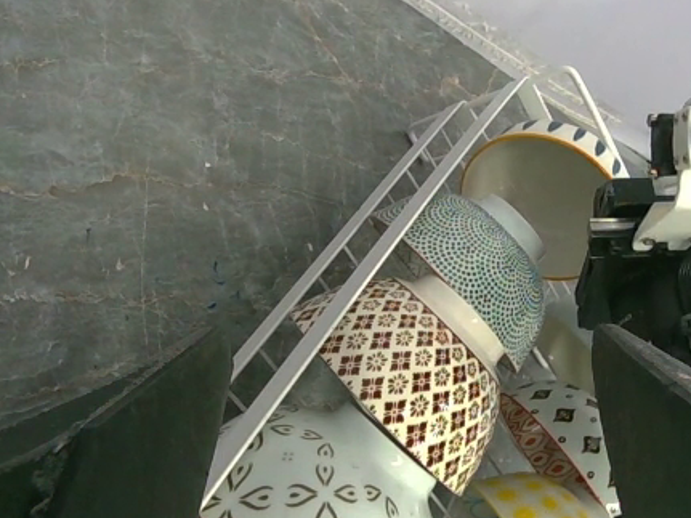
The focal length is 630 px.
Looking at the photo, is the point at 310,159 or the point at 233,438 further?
the point at 310,159

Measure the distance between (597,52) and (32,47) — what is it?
1.573ft

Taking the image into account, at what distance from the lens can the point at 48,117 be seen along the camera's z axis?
0.301 meters

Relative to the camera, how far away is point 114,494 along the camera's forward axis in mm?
97

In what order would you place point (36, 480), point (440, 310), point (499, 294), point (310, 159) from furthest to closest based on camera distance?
point (310, 159) → point (499, 294) → point (440, 310) → point (36, 480)

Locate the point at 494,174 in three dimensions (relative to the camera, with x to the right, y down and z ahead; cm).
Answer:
(9.9, -5.6, 40.5)

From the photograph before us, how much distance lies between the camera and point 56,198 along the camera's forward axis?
11.73 inches

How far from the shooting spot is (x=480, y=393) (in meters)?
0.258

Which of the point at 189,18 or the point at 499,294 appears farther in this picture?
the point at 189,18

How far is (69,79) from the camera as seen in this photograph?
311 millimetres

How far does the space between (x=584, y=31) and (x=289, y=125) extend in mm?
311

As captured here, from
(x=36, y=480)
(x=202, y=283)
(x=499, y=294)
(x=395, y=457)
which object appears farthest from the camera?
(x=202, y=283)

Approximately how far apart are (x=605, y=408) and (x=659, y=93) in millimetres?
635

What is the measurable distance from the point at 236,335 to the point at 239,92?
0.467ft

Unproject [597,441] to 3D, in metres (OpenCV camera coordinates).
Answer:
(0.143, 0.104, 0.342)

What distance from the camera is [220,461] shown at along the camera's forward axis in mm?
212

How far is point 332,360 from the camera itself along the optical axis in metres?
0.248

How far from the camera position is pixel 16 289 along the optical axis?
28.1 centimetres

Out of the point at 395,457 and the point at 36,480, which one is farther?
the point at 395,457

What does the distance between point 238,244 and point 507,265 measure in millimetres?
151

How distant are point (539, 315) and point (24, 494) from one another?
10.49 inches

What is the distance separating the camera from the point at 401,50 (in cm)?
48.7

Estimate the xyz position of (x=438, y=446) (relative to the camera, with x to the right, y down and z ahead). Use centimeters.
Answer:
(3.7, 7.4, 24.4)
